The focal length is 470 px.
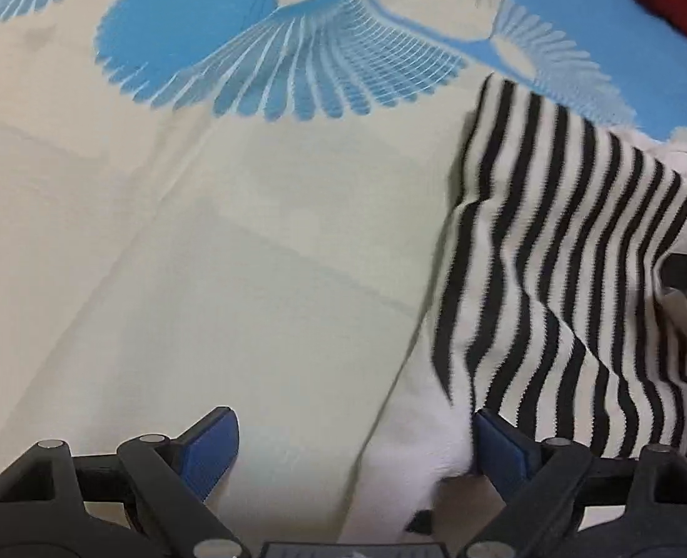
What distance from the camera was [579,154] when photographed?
21.9cm

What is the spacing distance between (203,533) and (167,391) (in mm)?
101

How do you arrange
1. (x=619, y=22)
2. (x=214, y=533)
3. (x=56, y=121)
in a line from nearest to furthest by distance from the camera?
(x=214, y=533) → (x=56, y=121) → (x=619, y=22)

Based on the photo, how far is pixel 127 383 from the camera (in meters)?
0.154

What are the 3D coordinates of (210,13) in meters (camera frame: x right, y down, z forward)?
(-0.092, -0.183, 0.274)

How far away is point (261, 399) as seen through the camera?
160 mm

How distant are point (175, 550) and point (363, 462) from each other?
0.103 metres

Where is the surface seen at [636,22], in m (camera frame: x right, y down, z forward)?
(0.369, -0.336, 0.444)

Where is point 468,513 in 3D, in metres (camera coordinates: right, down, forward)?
(0.045, 0.084, 0.149)

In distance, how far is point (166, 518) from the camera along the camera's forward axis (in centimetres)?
6.6

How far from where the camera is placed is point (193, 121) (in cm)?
22.0

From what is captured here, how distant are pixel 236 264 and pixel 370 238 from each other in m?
0.058

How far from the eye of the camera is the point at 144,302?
0.170 m

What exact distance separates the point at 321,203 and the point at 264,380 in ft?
0.274

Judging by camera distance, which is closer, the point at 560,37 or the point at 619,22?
the point at 560,37

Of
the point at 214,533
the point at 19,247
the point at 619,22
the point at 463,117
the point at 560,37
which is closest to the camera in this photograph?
the point at 214,533

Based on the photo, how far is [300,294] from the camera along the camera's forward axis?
0.599 ft

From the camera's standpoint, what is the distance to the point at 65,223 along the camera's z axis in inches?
7.13

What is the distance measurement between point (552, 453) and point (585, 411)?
9.5cm

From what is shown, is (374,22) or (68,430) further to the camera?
(374,22)

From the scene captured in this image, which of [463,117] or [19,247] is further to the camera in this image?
[463,117]

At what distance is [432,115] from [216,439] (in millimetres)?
206

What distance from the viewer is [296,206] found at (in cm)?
20.3
